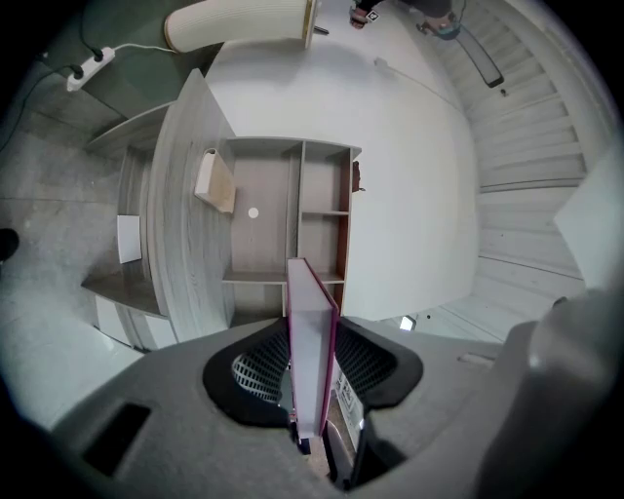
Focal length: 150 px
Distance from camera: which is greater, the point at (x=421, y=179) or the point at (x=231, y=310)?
point at (x=421, y=179)
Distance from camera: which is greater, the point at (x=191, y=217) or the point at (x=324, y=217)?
point at (x=324, y=217)
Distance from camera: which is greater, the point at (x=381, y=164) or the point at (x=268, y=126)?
point at (x=381, y=164)
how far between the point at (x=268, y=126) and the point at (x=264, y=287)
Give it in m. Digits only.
0.868
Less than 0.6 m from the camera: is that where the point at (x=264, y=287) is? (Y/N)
N
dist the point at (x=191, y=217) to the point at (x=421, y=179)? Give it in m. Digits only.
1.260
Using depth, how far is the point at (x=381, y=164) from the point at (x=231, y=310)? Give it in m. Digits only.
1.169
